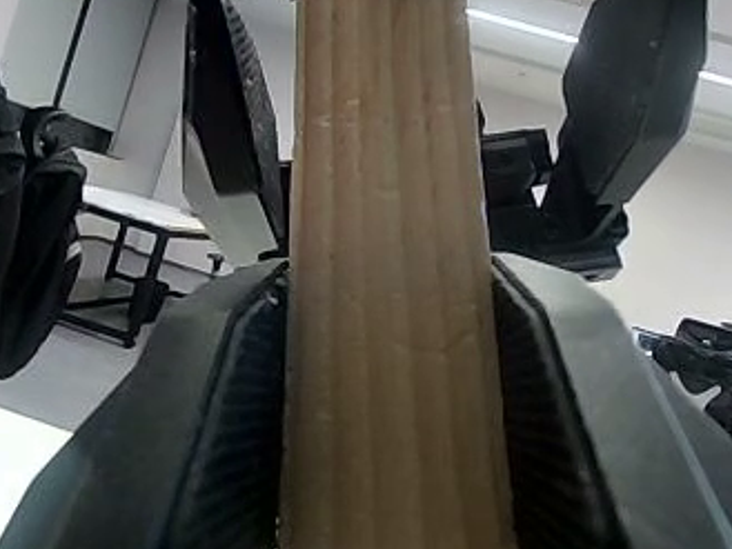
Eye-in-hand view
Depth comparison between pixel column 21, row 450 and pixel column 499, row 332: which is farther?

pixel column 21, row 450

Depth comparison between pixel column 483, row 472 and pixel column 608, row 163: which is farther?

pixel column 608, row 163

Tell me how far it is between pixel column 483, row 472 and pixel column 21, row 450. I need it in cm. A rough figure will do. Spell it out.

seventy centimetres

